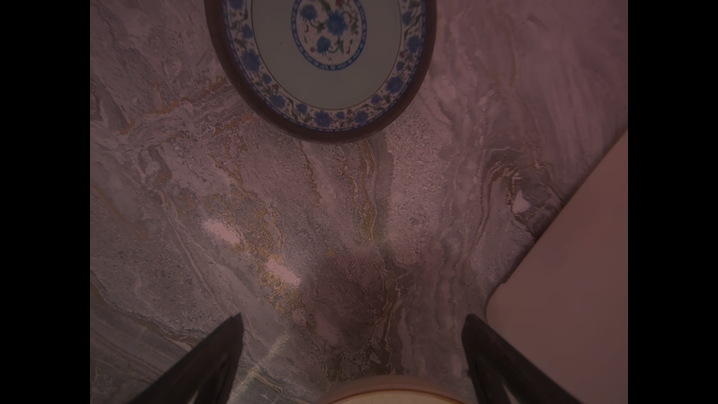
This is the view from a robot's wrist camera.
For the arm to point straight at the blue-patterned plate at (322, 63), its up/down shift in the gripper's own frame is 9.6 centimeters up.
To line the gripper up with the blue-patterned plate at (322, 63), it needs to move 2.0 centimeters left.
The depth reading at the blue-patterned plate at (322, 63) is 16.9 centimeters.
